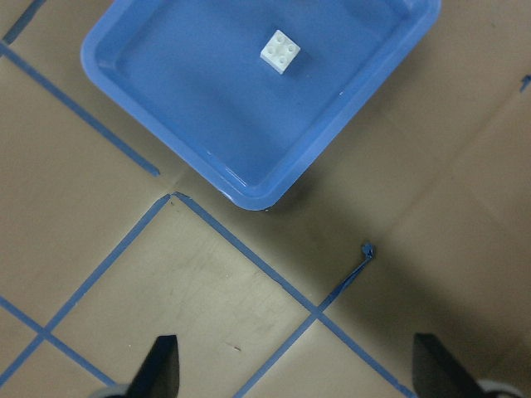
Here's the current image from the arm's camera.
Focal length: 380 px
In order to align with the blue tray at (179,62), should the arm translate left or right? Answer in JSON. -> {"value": "left"}
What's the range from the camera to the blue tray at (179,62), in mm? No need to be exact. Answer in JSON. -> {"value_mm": 441}
